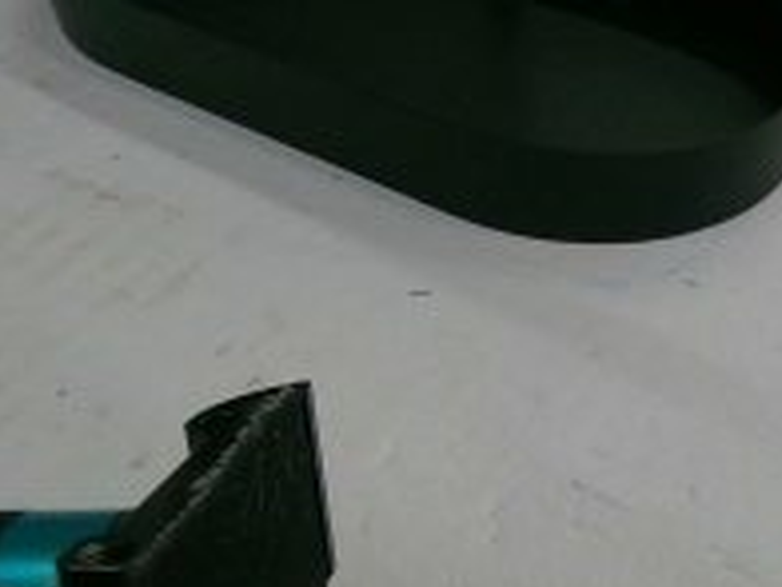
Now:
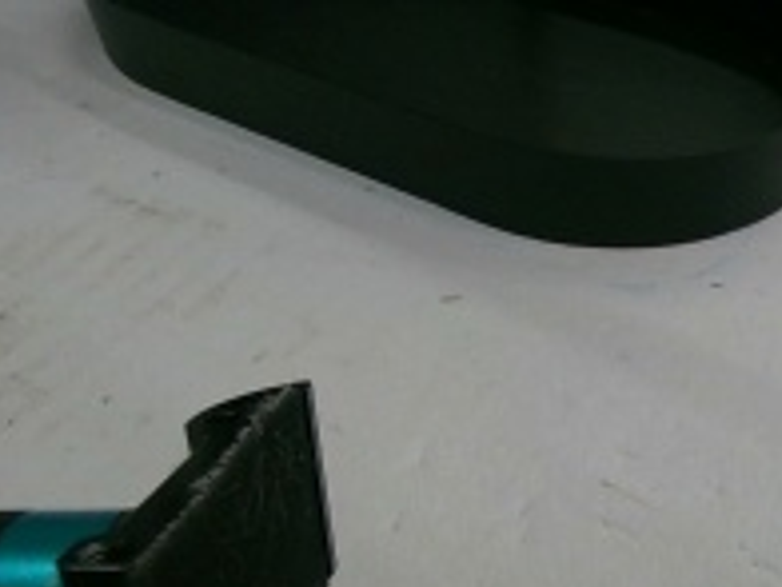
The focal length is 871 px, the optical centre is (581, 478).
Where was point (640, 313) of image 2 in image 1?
[612, 310]
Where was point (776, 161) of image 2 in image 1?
[750, 158]
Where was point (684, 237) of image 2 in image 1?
[657, 233]
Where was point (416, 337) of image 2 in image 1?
[385, 331]
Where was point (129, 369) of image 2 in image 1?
[86, 361]
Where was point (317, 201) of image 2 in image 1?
[282, 189]
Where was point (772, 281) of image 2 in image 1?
[744, 279]
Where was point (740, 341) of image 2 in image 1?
[712, 339]
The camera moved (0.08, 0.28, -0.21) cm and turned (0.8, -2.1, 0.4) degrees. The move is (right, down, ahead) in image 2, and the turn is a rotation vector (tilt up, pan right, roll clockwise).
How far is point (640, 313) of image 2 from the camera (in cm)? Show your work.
Same point in image 1: (612, 310)
Lens distortion: small
Corrected for the turn = (612, 310) rotated by (-0.8, 2.1, -0.4) degrees = (643, 322)
Shift in y = 322 - 313 = 9 px, too small to triangulate
Estimated depth: about 23.8 cm
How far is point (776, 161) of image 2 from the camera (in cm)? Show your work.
Same point in image 1: (750, 158)
Lens distortion: small
Corrected for the turn = (750, 158) rotated by (-0.8, 2.1, -0.4) degrees = (780, 168)
Shift in y = 168 - 161 = 7 px, too small to triangulate
Estimated depth: about 25.3 cm
